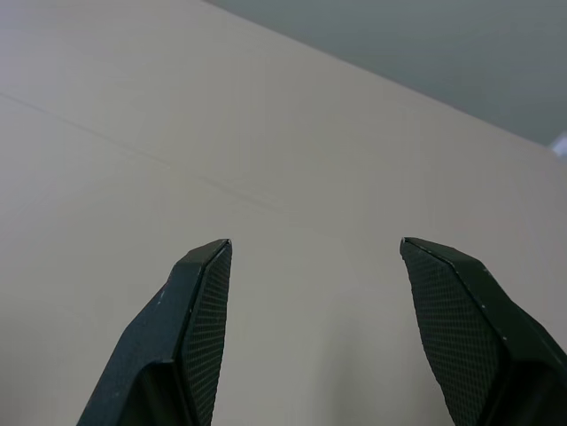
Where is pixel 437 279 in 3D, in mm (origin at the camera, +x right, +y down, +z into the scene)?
(37, 15, 80)

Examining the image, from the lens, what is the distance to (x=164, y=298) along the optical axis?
6.8cm

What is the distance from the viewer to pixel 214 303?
0.078 metres

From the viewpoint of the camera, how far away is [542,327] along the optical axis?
6.2cm

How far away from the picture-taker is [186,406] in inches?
2.46

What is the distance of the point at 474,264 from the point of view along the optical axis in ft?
0.245

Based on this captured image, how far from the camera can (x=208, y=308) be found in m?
0.073

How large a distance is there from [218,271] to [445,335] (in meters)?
0.053

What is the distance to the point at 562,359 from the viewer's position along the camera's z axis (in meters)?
0.057

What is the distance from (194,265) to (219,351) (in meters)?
0.021

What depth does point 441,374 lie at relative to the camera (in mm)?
77

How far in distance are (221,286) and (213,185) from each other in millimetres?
245

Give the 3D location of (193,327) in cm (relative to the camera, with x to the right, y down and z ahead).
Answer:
(-1.6, 2.1, 6.4)

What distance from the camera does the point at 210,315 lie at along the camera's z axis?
74mm

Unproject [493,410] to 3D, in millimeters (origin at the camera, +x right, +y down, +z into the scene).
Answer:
(39, 35, 62)
